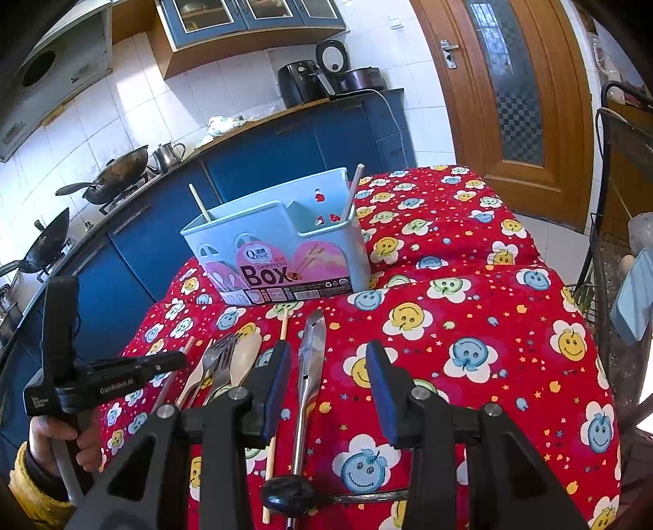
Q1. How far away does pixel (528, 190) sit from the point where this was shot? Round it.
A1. Approximately 0.98m

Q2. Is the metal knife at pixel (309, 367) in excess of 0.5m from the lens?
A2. No

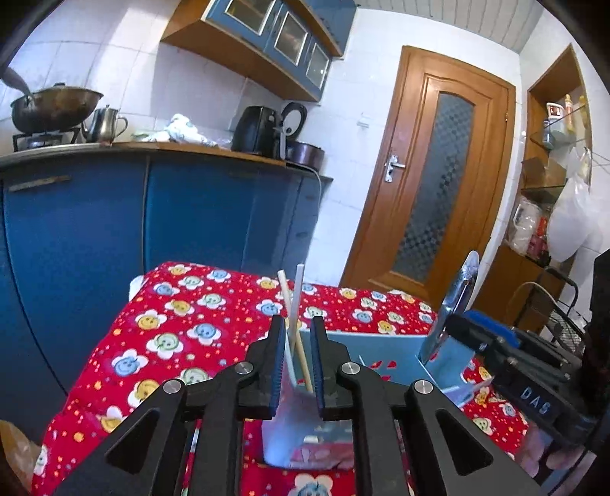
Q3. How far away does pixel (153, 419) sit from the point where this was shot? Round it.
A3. Approximately 0.05m

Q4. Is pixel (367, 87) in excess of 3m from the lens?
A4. No

